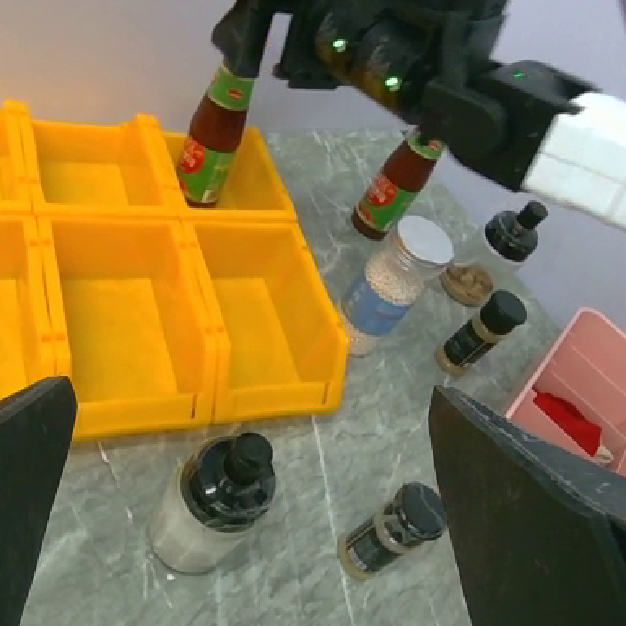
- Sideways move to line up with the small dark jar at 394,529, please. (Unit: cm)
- My estimate is 8.8 centimetres to the right.
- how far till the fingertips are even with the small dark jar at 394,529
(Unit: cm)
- Close to 9.1 centimetres.
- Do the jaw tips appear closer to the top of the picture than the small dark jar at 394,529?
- Yes.
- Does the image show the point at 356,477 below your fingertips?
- Yes.
